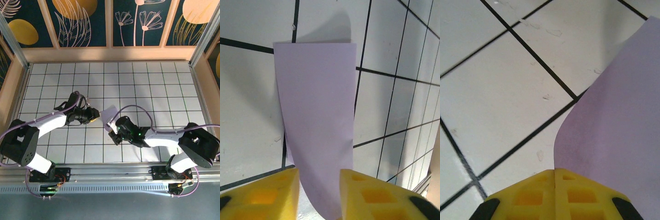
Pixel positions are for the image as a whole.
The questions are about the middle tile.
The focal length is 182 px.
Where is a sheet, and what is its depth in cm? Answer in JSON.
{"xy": [317, 105], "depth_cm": 17.7}
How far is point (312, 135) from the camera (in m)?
0.18
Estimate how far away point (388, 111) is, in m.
0.29
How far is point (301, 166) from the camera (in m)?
0.18
